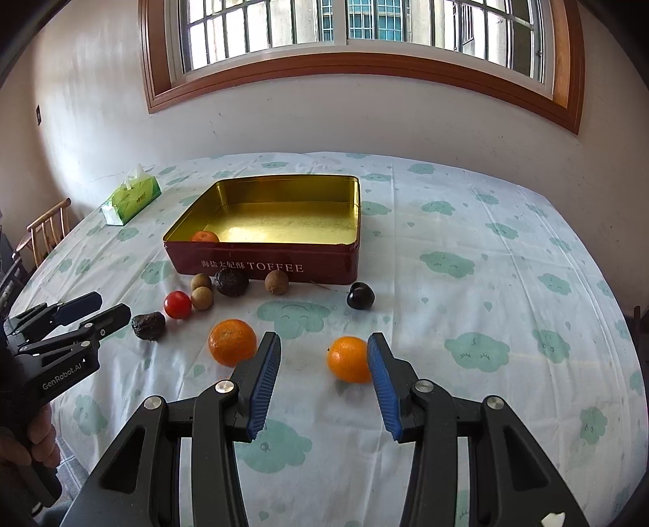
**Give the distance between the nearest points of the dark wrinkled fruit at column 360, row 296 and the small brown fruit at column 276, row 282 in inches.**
2.4

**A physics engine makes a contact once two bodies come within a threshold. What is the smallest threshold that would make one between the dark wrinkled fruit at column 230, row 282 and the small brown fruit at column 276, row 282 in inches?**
0.8

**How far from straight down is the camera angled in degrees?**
48

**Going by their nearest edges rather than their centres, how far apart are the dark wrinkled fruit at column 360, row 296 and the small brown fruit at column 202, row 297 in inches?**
5.4

